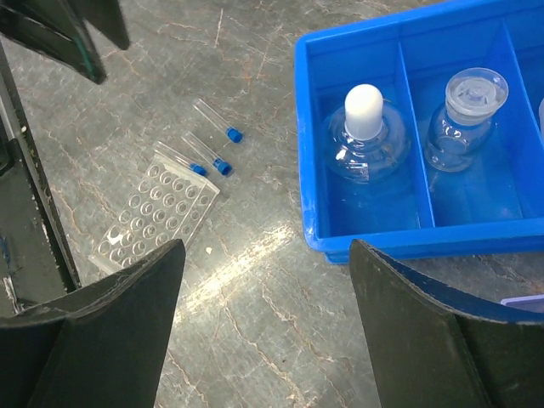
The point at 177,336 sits thirty-three centimetres from the camera.
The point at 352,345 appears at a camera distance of twenty-eight centimetres.
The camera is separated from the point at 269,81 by forty centimetres.
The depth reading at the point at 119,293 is nine centimetres.
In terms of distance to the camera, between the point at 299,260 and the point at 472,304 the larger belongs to the point at 299,260.
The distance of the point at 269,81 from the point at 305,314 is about twenty-seven centimetres.
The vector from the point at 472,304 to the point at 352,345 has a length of twenty-three centimetres.
